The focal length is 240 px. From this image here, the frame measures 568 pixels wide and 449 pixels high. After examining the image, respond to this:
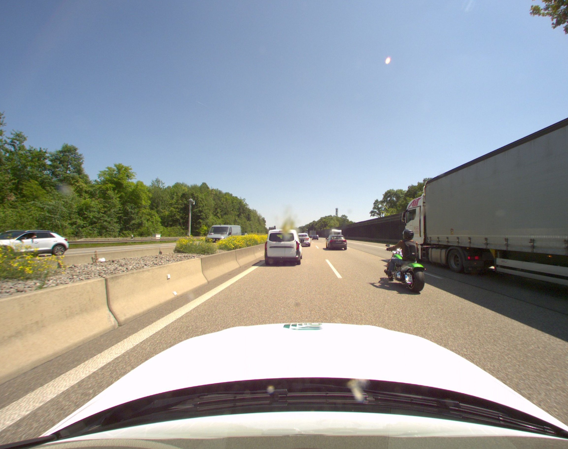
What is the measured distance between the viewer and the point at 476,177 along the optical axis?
772 centimetres

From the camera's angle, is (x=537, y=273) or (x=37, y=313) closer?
(x=37, y=313)

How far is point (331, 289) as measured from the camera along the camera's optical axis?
21.1 ft

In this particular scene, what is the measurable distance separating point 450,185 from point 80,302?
11443mm

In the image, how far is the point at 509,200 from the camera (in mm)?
6340

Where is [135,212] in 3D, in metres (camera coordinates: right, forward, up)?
(-26.44, 44.69, 2.08)

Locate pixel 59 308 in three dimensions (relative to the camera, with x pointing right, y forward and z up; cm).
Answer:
(-298, 335, -111)

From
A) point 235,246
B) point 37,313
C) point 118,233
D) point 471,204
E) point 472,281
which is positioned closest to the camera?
point 37,313

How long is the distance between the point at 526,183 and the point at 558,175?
0.82 meters

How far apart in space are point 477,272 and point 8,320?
36.2ft

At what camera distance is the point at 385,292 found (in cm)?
599

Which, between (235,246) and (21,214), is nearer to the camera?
(235,246)

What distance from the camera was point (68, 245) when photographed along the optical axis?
15.9 meters

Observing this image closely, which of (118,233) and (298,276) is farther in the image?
(118,233)

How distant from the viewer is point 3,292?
12.2ft

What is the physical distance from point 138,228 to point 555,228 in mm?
53993

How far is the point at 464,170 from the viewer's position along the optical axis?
8325mm

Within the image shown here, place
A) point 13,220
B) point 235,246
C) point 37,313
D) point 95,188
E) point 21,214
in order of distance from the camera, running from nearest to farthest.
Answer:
point 37,313 < point 235,246 < point 21,214 < point 13,220 < point 95,188

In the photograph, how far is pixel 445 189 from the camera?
946 cm

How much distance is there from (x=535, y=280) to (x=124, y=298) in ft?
31.9

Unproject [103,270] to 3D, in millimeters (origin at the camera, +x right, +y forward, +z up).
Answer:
(-4011, 5587, -1030)

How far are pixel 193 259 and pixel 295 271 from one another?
3.96 metres

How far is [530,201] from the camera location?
5.70 m
